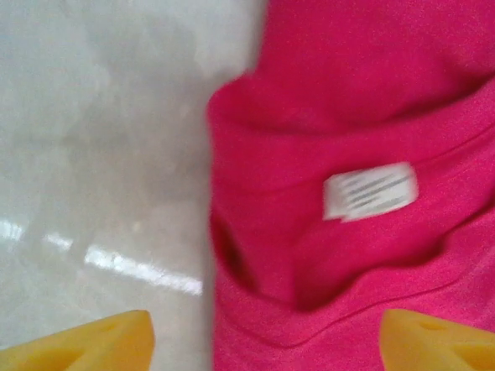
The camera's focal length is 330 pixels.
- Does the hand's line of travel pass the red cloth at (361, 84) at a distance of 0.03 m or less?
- No
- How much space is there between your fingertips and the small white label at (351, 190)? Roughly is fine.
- Distance is 6 cm.
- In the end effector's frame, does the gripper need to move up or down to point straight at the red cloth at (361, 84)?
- You'd move up.
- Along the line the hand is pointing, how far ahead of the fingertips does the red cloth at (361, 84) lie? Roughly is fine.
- Roughly 5 cm ahead of the tips.
